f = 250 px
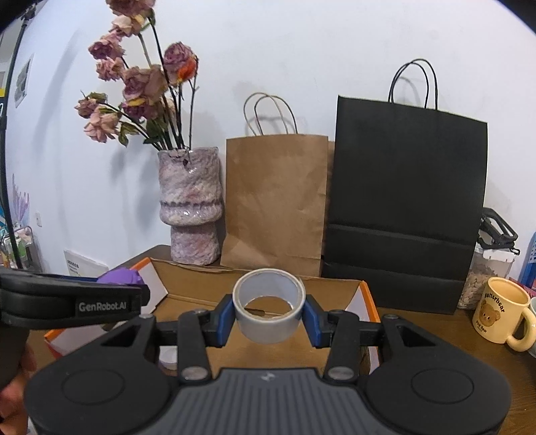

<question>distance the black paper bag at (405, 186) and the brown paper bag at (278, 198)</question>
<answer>21.9cm</answer>
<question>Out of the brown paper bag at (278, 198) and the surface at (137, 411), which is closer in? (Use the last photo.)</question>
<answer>the surface at (137, 411)</answer>
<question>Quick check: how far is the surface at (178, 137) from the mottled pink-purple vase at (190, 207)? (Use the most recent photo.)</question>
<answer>14.7cm</answer>
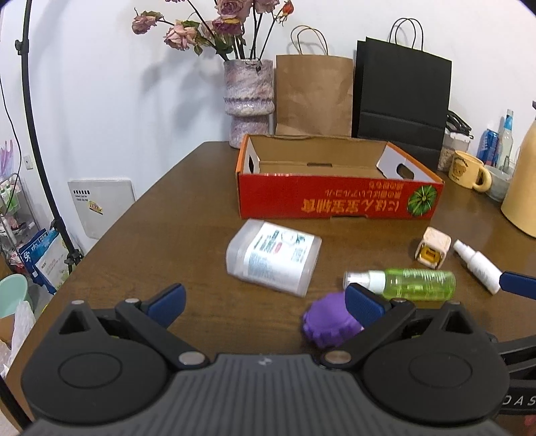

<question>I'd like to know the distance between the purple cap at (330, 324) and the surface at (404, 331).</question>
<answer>10.6cm</answer>
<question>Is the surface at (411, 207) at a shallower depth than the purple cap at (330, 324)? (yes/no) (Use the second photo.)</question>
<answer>no</answer>
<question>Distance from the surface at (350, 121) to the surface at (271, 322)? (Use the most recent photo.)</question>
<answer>56.8cm</answer>
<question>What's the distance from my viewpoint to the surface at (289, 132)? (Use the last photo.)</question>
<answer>64.8cm</answer>
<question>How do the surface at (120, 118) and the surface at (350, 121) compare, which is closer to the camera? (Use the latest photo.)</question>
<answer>the surface at (350, 121)</answer>
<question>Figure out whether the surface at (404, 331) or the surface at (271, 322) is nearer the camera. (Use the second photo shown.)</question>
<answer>the surface at (404, 331)</answer>
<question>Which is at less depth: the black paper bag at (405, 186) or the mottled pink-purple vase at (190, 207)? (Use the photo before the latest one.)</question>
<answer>the black paper bag</answer>
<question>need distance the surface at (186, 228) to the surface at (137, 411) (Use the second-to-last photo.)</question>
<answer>46.3cm</answer>
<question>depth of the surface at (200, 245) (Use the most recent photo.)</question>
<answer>30.9cm</answer>
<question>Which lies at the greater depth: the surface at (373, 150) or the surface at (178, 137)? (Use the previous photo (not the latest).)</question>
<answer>the surface at (178, 137)</answer>
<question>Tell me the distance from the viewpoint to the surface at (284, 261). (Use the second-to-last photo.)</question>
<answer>45.2cm</answer>
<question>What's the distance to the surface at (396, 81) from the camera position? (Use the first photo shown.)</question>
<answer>35.4cm</answer>
